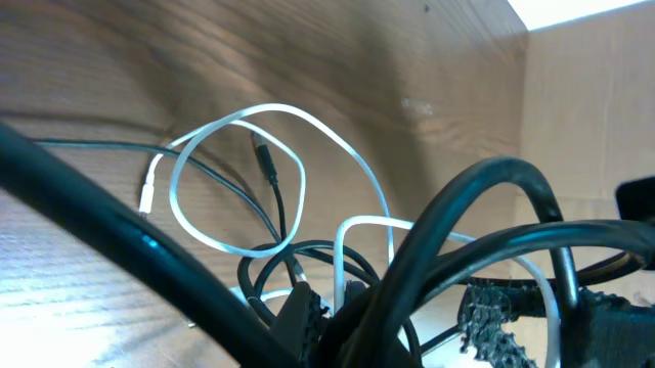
**Guess how far pixel column 358, row 101 is from the lens. Tell me briefly.**
Roughly 38.4 cm.

**Quick one: depth of pixel column 509, row 194? Tell me briefly.**
Pixel column 509, row 194 sits about 79.4 cm away.

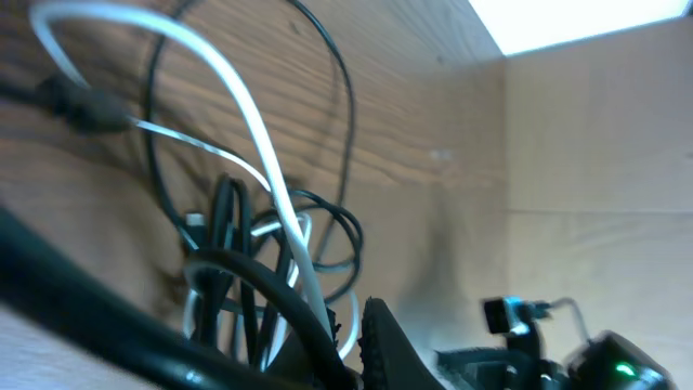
**Guess how far pixel column 144, row 60 is from the lens. Tell me briefly.**
Roughly 17.7 cm.

**Quick one: depth of pixel column 262, row 234? Tell me briefly.**
Pixel column 262, row 234 sits about 23.4 cm away.

